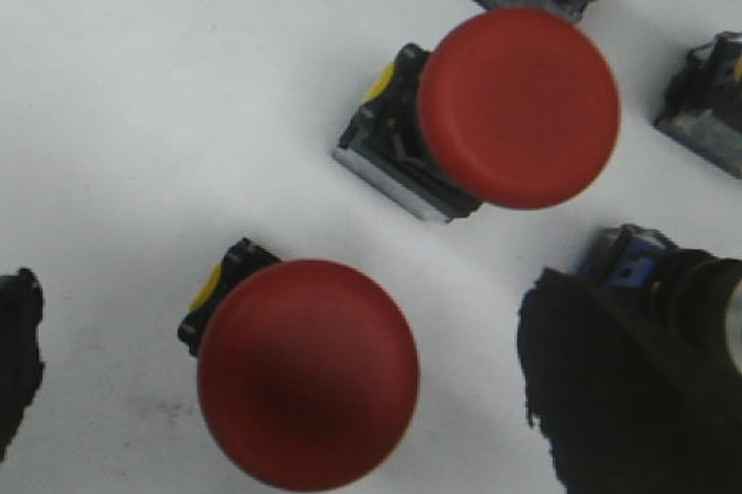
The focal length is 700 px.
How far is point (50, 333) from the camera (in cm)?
18.5
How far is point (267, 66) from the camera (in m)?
0.201
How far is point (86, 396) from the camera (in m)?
0.185
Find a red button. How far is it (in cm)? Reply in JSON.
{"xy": [309, 365], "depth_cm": 11.9}
